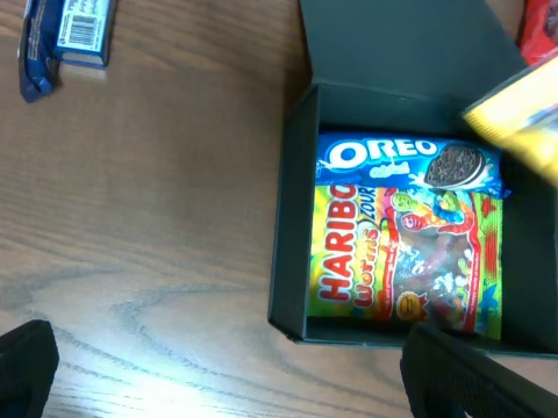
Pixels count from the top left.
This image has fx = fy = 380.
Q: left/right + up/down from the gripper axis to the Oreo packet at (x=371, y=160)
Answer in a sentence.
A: The alignment correction needed for the Oreo packet at (x=371, y=160) in the gripper frame is 11.7 centimeters right and 2.6 centimeters down.
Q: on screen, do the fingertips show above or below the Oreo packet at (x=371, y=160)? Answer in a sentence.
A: The fingertips appear below the Oreo packet at (x=371, y=160) in the shot.
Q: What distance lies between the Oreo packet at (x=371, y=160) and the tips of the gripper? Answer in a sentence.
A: I estimate 24.9 centimeters.
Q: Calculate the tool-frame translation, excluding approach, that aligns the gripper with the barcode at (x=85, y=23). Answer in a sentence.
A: Move the gripper 11.7 centimeters left and 7.4 centimeters up.
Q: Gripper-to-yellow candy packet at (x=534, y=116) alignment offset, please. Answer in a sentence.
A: It needs 16.4 centimeters right and 2.9 centimeters up.
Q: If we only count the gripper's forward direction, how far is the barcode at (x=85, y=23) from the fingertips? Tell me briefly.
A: 27.6 centimeters in the pointing direction.
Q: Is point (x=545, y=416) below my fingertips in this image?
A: Yes.
